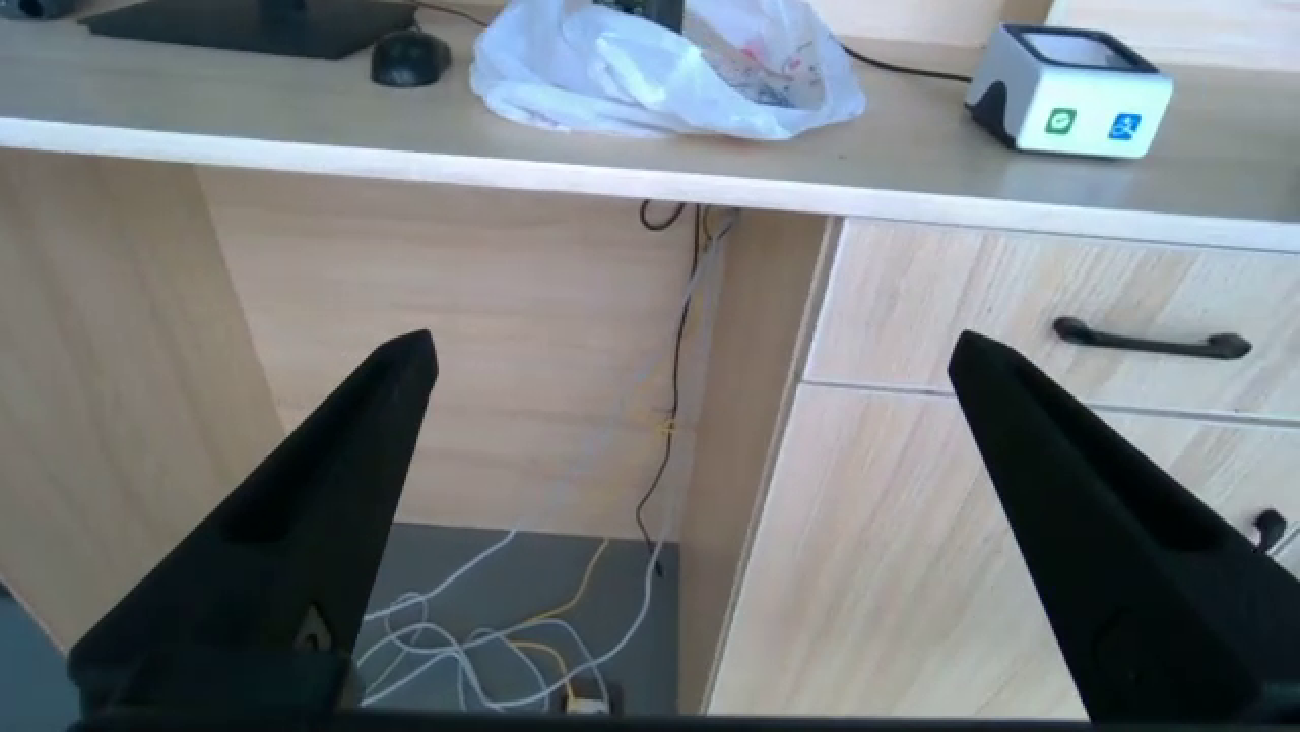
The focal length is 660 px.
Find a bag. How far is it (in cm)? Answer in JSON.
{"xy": [579, 68], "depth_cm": 41.0}
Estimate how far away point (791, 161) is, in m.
0.419
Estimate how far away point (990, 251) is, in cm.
41.5
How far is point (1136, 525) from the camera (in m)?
0.081
